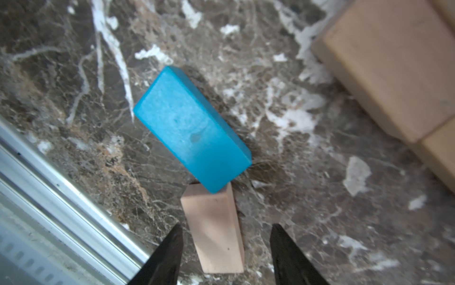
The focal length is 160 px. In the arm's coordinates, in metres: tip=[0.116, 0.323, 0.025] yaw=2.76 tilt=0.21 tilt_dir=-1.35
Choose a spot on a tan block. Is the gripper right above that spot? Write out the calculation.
Tan block: pixel (211, 212)
Spot straight below the gripper: (227, 230)
Offset right in the image ≈ -0.010 m
Offset up in the image ≈ 0.012 m
Image right, in the arm's axes = (cos(yaw), sin(yaw)) = (cos(2.76), sin(2.76)) = (-0.928, 0.372)
Image up, in the arm's axes = (-sin(yaw), cos(yaw)) = (-0.372, -0.928)
Move = offset right × image right + offset up × image up = -0.010 × (-0.928, 0.372) + 0.012 × (-0.372, -0.928) = (0.005, -0.015) m
Target = tip + move = (0.116, 0.323) + (0.005, -0.015) = (0.121, 0.308) m
Length of the move = √(0.005² + (-0.015)²) = 0.016 m
Lined up (within 0.02 m)? 0.016 < 0.02, so yes
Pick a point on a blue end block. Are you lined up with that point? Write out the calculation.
Blue end block: pixel (173, 109)
Spot straight below the gripper: (227, 230)
Offset right in the image ≈ -0.026 m
Offset up in the image ≈ 0.068 m
Image right, in the arm's axes = (cos(yaw), sin(yaw)) = (cos(2.76), sin(2.76)) = (-0.928, 0.372)
Image up, in the arm's axes = (-sin(yaw), cos(yaw)) = (-0.372, -0.928)
Move = offset right × image right + offset up × image up = -0.026 × (-0.928, 0.372) + 0.068 × (-0.372, -0.928) = (-0.001, -0.073) m
Target = tip + move = (0.116, 0.323) + (-0.001, -0.073) = (0.115, 0.250) m
Length of the move = √((-0.001)² + (-0.073)²) = 0.073 m
Lined up (within 0.02 m)? 0.073 ≥ 0.02, so no
